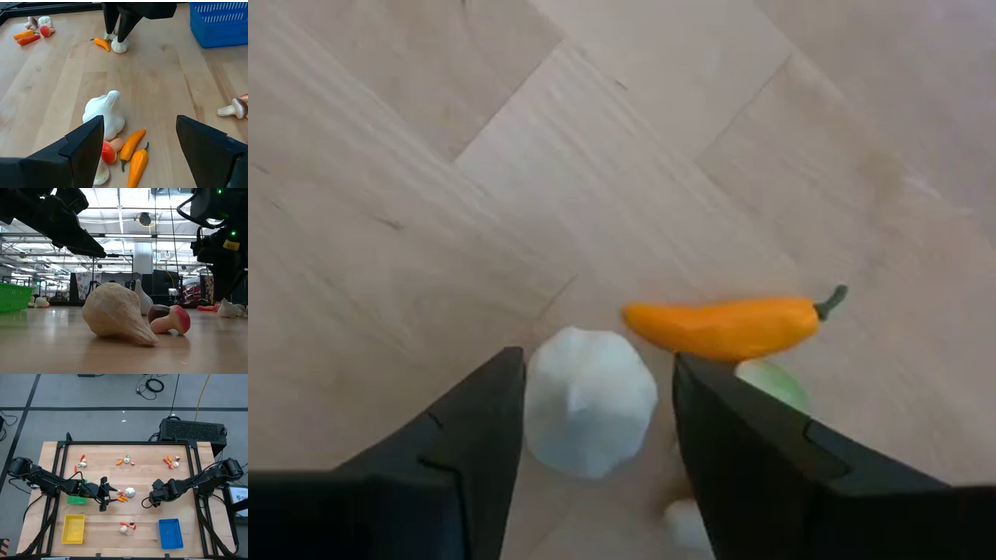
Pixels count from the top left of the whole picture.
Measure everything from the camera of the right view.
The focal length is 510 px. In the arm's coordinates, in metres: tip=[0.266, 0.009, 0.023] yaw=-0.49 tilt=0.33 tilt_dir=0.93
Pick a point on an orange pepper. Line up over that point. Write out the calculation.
Orange pepper: at (726, 325)
Going straight down, the gripper lands at: (598, 358)
Error right in the image ≈ 0.037 m
Error up in the image ≈ 0.006 m
Image right, in the arm's axes = (cos(yaw), sin(yaw)) = (cos(-0.49), sin(-0.49)) = (0.882, -0.471)
Image up, in the arm's axes = (-sin(yaw), cos(yaw)) = (0.471, 0.882)
Move = error right × image right + error up × image up = 0.037 × (0.882, -0.471) + 0.006 × (0.471, 0.882) = (0.035, -0.012) m
Goal = tip + move = (0.266, 0.009) + (0.035, -0.012) = (0.301, -0.003) m
Distance to move = √(0.035² + (-0.012)²) = 0.037 m
Lined up before the move (within 0.02 m)? 0.037 ≥ 0.02, so no
